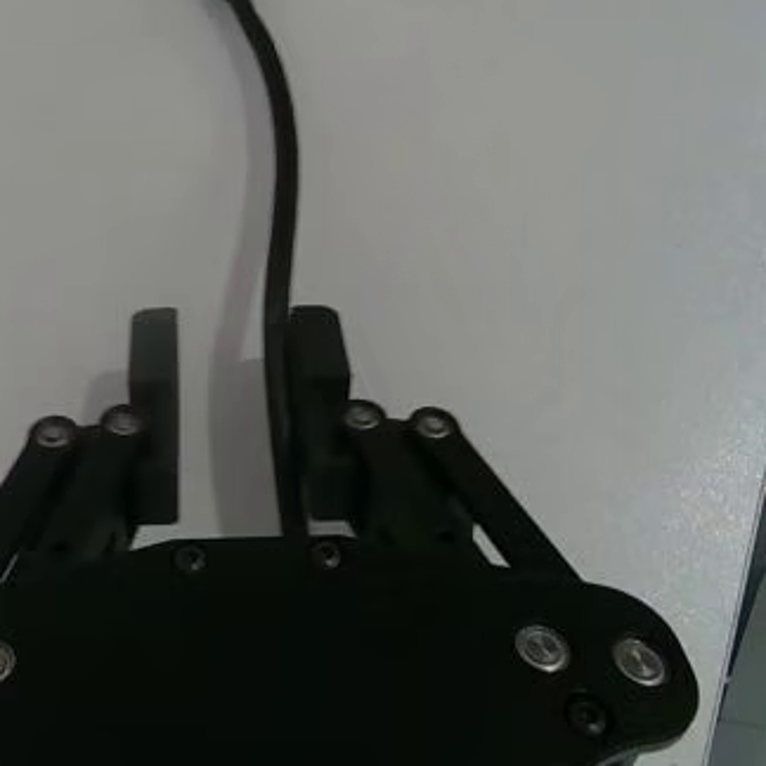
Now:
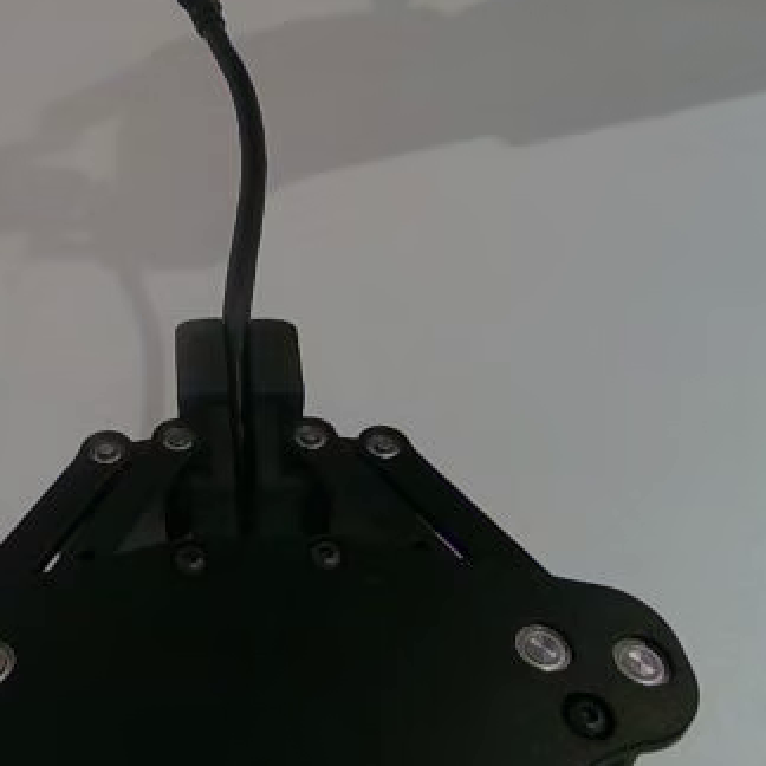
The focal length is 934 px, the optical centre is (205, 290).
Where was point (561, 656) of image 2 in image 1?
on the gripper
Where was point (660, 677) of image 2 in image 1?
on the gripper
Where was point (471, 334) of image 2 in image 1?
[322, 229]
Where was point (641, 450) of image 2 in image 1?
[527, 392]
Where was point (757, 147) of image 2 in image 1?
out of view
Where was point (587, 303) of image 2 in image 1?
[471, 191]
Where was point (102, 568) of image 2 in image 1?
on the gripper
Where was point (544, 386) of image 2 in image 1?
[411, 303]
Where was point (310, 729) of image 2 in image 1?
on the gripper
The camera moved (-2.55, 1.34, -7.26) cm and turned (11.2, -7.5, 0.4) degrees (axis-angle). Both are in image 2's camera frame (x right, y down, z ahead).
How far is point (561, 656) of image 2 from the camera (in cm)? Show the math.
Same point in image 1: it moves with the camera, so can't triangulate
Depth by eye ≈ 10.6 cm
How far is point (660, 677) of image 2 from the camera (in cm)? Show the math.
Same point in image 1: it moves with the camera, so can't triangulate
Depth by eye ≈ 10.5 cm
